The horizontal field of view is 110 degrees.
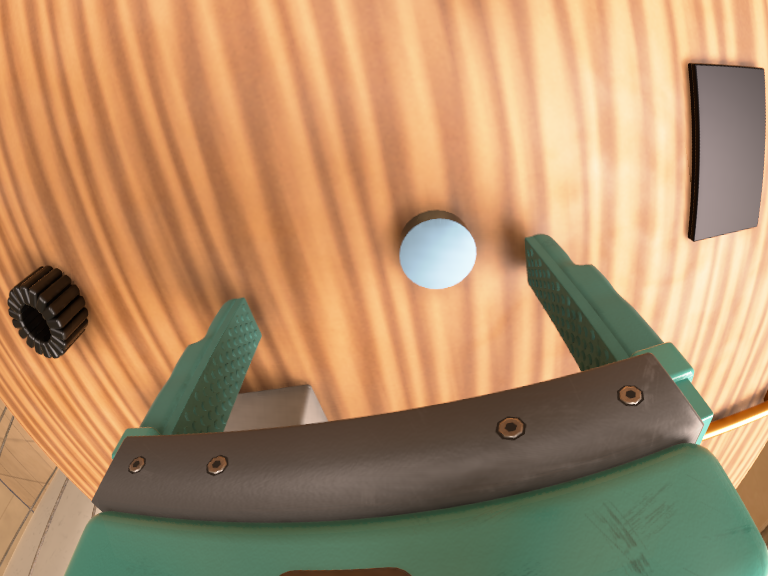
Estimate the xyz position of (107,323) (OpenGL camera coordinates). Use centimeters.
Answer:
(-14.3, -1.8, -17.1)

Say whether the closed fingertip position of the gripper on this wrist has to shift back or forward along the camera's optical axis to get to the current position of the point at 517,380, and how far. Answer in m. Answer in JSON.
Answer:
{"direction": "forward", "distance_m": 0.034}

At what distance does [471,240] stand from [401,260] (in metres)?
0.026

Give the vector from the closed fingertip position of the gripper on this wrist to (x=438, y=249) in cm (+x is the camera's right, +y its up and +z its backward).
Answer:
(1.9, 1.4, 1.1)

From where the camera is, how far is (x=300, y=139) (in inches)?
5.19

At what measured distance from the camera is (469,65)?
11.9 cm

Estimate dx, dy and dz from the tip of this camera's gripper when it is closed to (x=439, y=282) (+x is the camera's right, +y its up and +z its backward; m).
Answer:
(0.021, 0.003, 0.004)

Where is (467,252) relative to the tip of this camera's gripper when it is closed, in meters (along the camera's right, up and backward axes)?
(0.030, 0.013, 0.010)

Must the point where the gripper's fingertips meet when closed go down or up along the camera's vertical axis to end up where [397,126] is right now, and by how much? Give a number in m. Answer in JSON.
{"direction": "up", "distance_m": 0.056}

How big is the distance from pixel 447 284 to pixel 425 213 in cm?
2.8

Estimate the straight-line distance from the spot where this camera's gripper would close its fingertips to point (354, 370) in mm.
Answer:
50

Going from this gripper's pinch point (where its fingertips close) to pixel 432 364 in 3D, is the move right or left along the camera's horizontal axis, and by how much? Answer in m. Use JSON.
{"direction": "right", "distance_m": 0.022}

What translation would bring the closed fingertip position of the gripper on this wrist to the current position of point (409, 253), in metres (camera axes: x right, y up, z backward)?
(0.009, 0.013, 0.010)

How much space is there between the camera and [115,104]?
4.76 inches

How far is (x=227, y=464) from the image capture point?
6.2 centimetres

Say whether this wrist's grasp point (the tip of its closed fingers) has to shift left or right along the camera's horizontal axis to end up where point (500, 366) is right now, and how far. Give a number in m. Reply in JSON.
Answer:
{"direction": "right", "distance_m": 0.055}

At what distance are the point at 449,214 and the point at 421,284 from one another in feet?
0.092

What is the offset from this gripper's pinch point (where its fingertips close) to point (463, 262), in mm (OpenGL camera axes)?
(29, 10, 8)

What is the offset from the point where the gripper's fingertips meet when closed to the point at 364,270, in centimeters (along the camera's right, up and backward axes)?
(-0.8, 0.7, -0.4)

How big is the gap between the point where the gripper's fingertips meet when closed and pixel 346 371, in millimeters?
52
